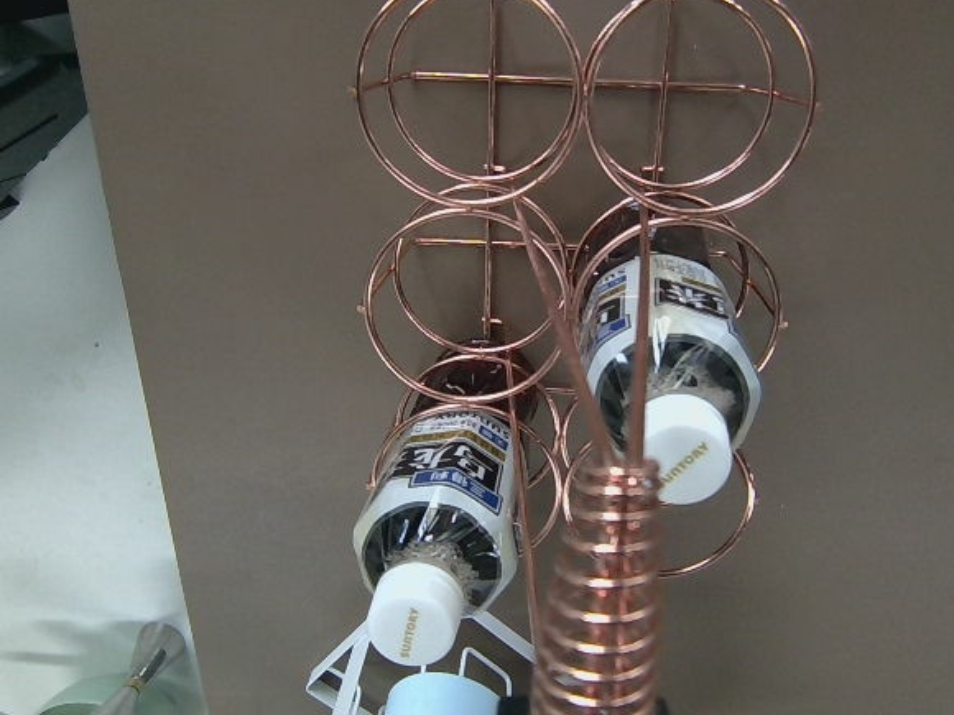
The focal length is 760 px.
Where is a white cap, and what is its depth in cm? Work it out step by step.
Pixel: (418, 604)
Edges: (398, 663), (431, 563)
Span in the image = sqrt((431 - 398)^2 + (663 - 563)^2) = 105 px
Real span ≈ 3.9 cm
Distance from the camera = focal length * real span / span in the image = 760 * 3.9 / 105 = 28.2 cm
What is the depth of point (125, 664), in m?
0.70
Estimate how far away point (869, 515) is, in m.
0.49
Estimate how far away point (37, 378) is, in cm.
58.5
